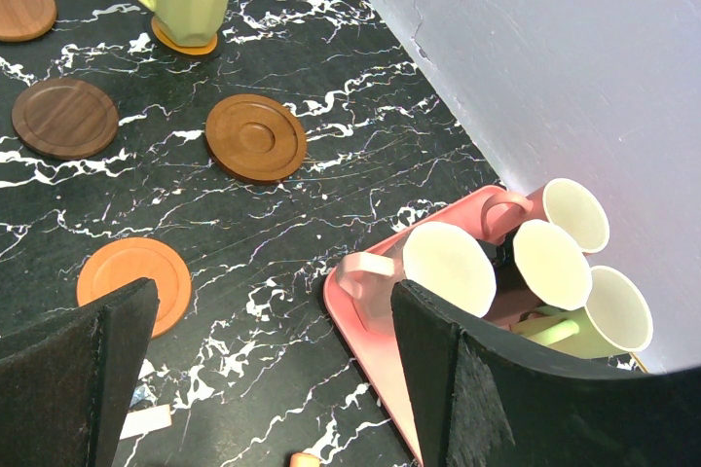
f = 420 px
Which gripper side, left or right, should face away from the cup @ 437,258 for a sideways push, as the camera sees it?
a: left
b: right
a
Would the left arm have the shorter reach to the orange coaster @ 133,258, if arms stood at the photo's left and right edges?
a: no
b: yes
b
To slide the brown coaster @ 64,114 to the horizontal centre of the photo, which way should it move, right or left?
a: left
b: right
b
